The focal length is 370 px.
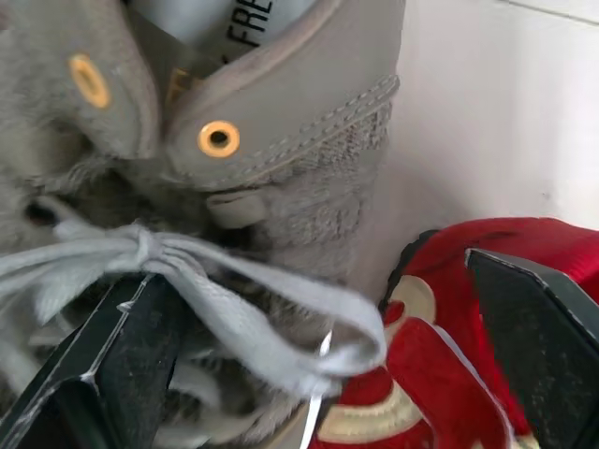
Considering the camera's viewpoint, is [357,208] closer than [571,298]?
No

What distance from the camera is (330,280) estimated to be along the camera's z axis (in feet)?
0.322

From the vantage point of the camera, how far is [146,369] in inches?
2.77

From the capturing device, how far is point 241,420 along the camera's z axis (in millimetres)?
96

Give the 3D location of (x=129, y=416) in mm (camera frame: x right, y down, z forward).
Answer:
(-30, 34, 65)

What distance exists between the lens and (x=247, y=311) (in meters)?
0.080

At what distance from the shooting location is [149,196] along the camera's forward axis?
84mm

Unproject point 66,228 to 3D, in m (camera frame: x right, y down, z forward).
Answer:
(-0.049, 0.000, 0.078)

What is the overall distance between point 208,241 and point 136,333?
2.6cm

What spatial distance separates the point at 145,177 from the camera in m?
0.080

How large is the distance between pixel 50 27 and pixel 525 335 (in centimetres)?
10.5

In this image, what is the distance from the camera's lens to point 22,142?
0.244ft

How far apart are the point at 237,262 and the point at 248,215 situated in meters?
0.011

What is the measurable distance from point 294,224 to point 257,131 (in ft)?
0.079

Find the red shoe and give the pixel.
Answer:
[449, 272]

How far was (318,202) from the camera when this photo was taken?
86 mm

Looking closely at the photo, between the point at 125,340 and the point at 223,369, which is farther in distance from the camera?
the point at 223,369
